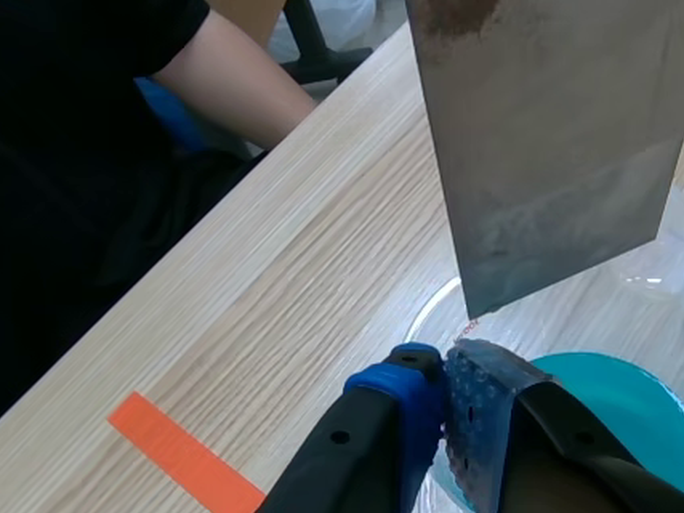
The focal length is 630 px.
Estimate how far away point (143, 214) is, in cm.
55.5
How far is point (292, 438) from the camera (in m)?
0.282
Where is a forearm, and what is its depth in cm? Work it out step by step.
Location: (223, 74)
Edges: (211, 118), (267, 54)
Size in the image = √((267 − 211)² + (118 − 54)²) = 85 px
True size ≈ 8.7 cm
Depth = focal length × true size / size in the image = 630 × 8.7 / 85 = 64.5 cm
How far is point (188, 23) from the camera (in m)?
0.597
